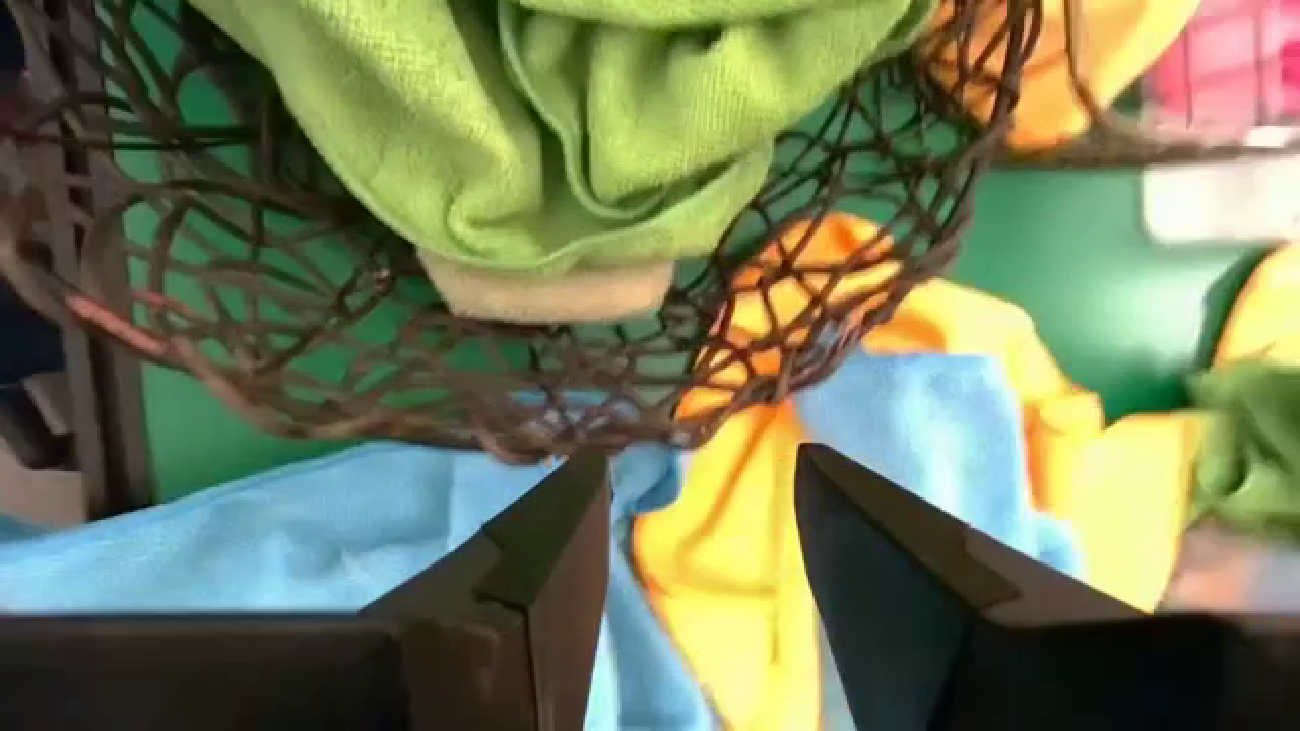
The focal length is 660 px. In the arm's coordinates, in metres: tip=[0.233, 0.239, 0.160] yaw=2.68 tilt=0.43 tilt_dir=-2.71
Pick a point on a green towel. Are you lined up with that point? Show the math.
Green towel: at (1248, 457)
Where the gripper would land: (567, 401)
Error right in the picture ≈ 0.346 m
Error up in the picture ≈ -0.037 m
Picture right, in the arm's axes = (cos(yaw), sin(yaw)) = (cos(2.68), sin(2.68)) = (-0.895, 0.445)
Picture up, in the arm's axes = (-sin(yaw), cos(yaw)) = (-0.445, -0.895)
Move = error right · picture right + error up · picture up = 0.346 · (-0.895, 0.445) + (-0.037) · (-0.445, -0.895) = (-0.293, 0.187) m
Goal = tip + move = (0.233, 0.239) + (-0.293, 0.187) = (-0.060, 0.426) m
Distance to move = √((-0.293)² + 0.187²) = 0.348 m
Lined up (within 0.02 m)? 0.348 ≥ 0.02, so no
